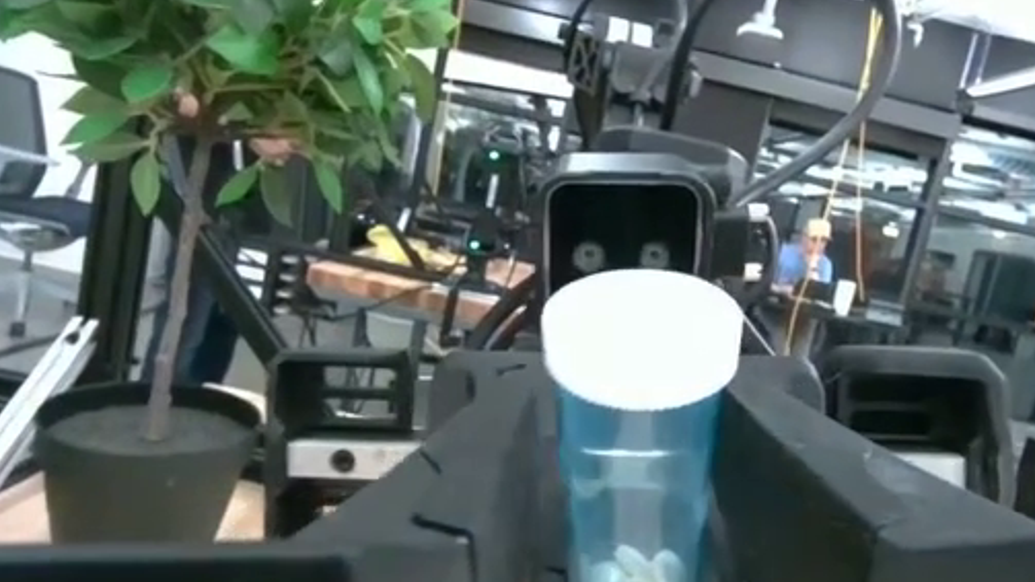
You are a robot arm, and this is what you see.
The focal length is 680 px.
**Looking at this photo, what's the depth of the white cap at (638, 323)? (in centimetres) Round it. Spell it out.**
nine centimetres

